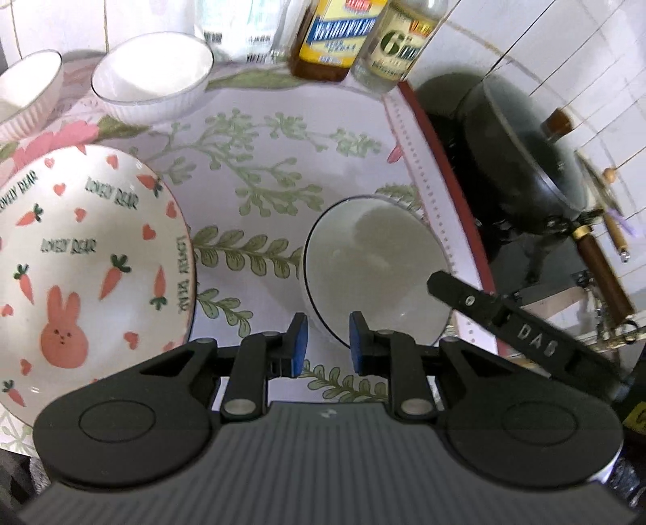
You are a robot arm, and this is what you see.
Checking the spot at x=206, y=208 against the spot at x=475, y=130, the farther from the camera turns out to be the spot at x=475, y=130.
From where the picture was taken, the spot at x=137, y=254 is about 172 millimeters away.
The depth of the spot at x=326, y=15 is 258 millimeters.
